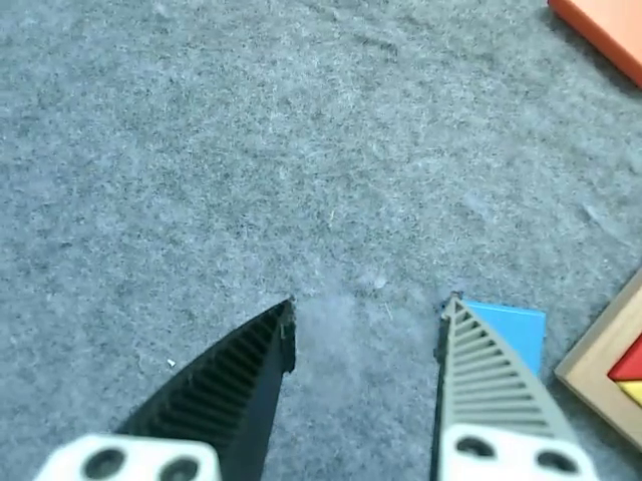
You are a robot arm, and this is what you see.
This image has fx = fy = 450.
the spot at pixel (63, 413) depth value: 169 millimetres.
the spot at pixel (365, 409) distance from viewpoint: 163 millimetres.
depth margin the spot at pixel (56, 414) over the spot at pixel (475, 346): 67 millimetres.
